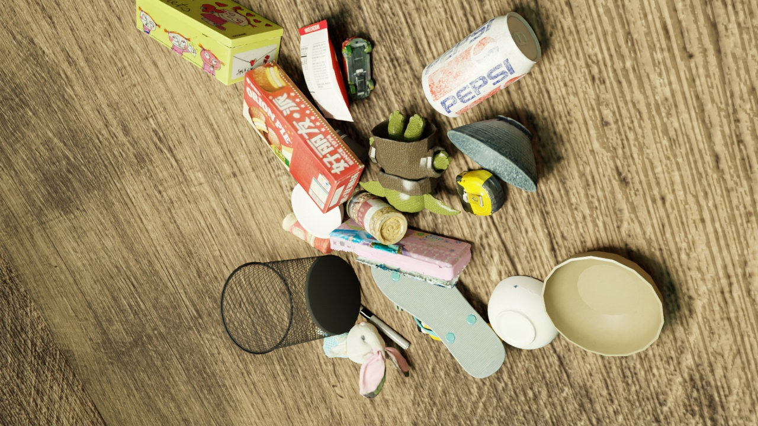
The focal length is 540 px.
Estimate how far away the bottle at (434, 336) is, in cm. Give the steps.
Edge pixels: (417, 326), (493, 332)
Actual size ≈ 12.8 cm
Apparent size = √((493 − 417)² + (332 − 326)²) = 76 px
Depth = focal length × actual size / apparent size = 540 × 12.8 / 76 = 90.9 cm
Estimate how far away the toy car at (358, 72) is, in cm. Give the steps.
Edge pixels: (356, 37), (360, 99)
Actual size ≈ 9.2 cm
Apparent size = √((360 − 356)² + (99 − 37)²) = 62 px
Depth = focal length × actual size / apparent size = 540 × 9.2 / 62 = 80.1 cm
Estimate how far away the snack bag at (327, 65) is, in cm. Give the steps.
Edge pixels: (309, 24), (336, 119)
Actual size ≈ 15.0 cm
Apparent size = √((336 − 309)² + (119 − 24)²) = 99 px
Depth = focal length × actual size / apparent size = 540 × 15.0 / 99 = 81.8 cm
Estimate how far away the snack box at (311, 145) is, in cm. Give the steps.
Edge pixels: (246, 72), (350, 197)
Actual size ≈ 26.3 cm
Apparent size = √((350 − 246)² + (197 − 72)²) = 163 px
Depth = focal length × actual size / apparent size = 540 × 26.3 / 163 = 87.1 cm
